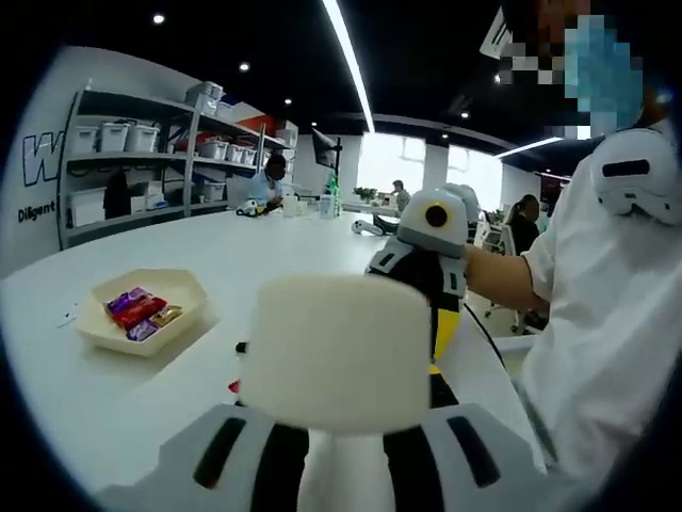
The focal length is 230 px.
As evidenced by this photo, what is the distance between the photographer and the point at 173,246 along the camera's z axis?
536mm

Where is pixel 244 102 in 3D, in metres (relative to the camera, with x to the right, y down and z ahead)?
(-1.976, -2.974, 3.304)

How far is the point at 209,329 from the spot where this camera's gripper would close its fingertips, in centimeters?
20.4

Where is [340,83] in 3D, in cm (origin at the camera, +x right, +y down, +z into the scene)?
(-9.4, -284.7, 293.0)

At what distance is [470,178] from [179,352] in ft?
20.815

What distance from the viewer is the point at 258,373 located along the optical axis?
0.063 metres

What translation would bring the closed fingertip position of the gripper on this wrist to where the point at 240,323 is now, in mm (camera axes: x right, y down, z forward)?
(-135, 37, 136)

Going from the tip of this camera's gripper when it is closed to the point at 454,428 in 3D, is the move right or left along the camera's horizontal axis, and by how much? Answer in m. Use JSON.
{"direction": "right", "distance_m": 0.035}

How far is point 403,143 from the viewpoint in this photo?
5.202 m

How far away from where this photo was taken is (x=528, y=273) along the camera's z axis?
0.310 m

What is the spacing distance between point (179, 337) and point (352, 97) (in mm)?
4442

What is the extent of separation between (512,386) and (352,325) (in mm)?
253

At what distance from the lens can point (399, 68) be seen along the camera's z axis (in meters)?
2.324

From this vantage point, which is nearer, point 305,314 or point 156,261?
point 305,314

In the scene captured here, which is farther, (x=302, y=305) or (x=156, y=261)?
(x=156, y=261)

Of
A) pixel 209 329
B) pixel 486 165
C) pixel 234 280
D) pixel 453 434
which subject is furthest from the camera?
pixel 486 165

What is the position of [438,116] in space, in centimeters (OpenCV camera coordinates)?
(185.9, -279.8, 362.4)

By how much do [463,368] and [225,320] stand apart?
0.305 metres

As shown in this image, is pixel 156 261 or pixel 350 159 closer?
pixel 156 261

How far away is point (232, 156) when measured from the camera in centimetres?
214.3

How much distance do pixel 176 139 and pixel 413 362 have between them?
105.73 inches

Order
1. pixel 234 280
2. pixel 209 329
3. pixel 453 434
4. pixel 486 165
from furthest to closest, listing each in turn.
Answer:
pixel 486 165 > pixel 234 280 > pixel 209 329 > pixel 453 434

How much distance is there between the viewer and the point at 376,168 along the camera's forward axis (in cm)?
541.6

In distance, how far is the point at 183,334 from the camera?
0.674ft

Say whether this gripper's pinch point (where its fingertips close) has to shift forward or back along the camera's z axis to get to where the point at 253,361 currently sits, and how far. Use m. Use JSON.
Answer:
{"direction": "back", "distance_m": 0.058}

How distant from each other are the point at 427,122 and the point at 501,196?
2.841 m

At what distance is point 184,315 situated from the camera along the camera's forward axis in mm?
214
